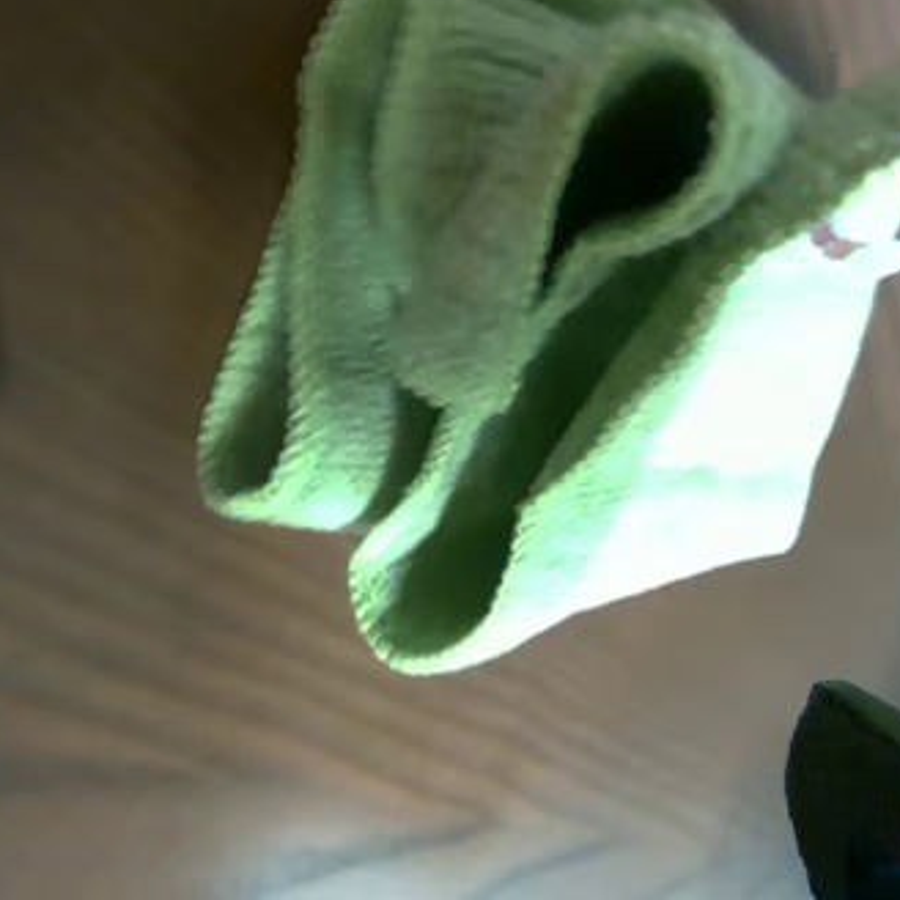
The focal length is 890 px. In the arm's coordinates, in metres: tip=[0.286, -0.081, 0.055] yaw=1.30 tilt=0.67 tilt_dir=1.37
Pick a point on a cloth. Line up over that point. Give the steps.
Cloth: pixel (401, 418)
Spot straight below the gripper: (102, 480)
Offset right in the picture ≈ 0.037 m
Offset up in the picture ≈ 0.012 m
Picture right, in the arm's axes = (cos(yaw), sin(yaw)) = (cos(1.30), sin(1.30)) = (0.267, 0.964)
Picture up, in the arm's axes = (-sin(yaw), cos(yaw)) = (-0.964, 0.267)
Move = offset right × picture right + offset up × picture up = 0.037 × (0.267, 0.964) + 0.012 × (-0.964, 0.267) = (-0.002, 0.039) m
Target = tip + move = (0.286, -0.081) + (-0.002, 0.039) = (0.284, -0.042) m
Distance to move = √((-0.002)² + 0.039²) = 0.039 m
Already lined up (within 0.02 m)? 0.039 ≥ 0.02, so no
